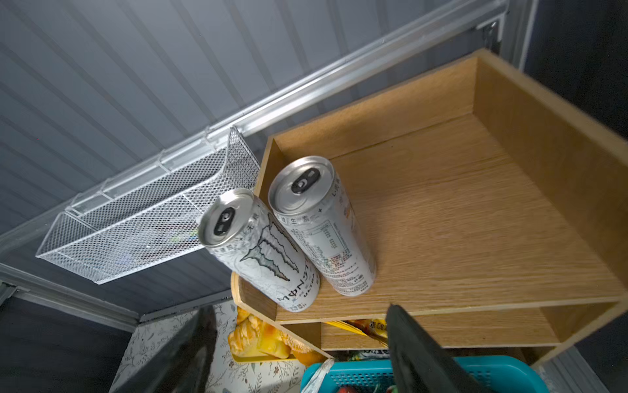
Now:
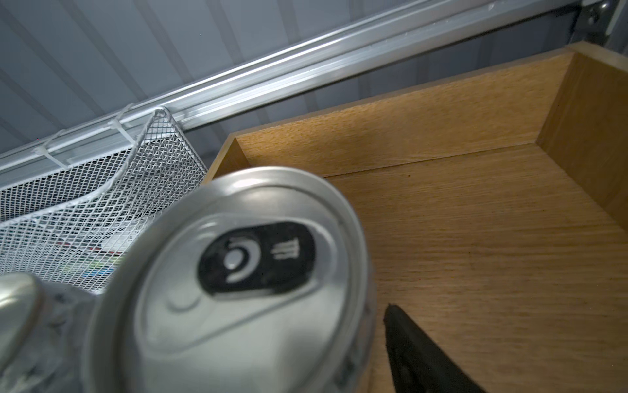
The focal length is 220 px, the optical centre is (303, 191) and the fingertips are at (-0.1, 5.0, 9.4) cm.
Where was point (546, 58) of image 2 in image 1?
[462, 61]
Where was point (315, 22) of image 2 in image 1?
[318, 58]
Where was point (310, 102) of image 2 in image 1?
[320, 108]
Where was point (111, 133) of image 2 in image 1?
[201, 146]
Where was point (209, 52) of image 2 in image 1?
[255, 88]
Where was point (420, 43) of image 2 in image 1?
[384, 64]
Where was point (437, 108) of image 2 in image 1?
[403, 100]
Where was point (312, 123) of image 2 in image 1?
[323, 121]
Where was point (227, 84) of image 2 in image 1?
[268, 106]
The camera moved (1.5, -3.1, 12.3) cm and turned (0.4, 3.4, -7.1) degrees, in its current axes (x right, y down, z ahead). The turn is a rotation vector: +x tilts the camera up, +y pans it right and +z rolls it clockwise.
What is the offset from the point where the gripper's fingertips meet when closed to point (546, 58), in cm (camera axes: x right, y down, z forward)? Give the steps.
Same point in image 1: (462, 61)
Lens distortion: small
Without the rotation = (462, 61) rotated by (-0.4, -3.4, 7.1) degrees = (456, 87)
Disparity in x = 456 - 546 = -90 px
Pixels from centre = 456 - 303 = 153 px
Depth = (focal length × move right - pixels from centre × move ahead) / disparity = (220 × 1.5 - 153 × 12.3) / (-90) = (330 - 1881.9) / (-90) = -1551.9 / (-90) = 17.2 cm
Right of the camera ≈ 19.1 cm
Down from the camera ≈ -9.7 cm
From the fingertips = (right, down, depth) - fingertips = (19.1, -9.7, 17.2) - (-0.1, 5.0, 9.4) = (19.2, -14.7, 7.8) cm
Between the fingers? no
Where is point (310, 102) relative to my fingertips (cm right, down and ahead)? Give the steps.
Same point in image 1: (320, 108)
Lens distortion: small, but non-square pixels can throw off triangulation
Depth ≈ 23.3 cm
Right of the camera ≈ 0.8 cm
Down from the camera ≈ -8.8 cm
From the fingertips = (right, down, depth) - fingertips = (0.8, -8.8, 23.3) - (-0.1, 5.0, 9.4) = (0.9, -13.8, 13.9) cm
Between the fingers? no
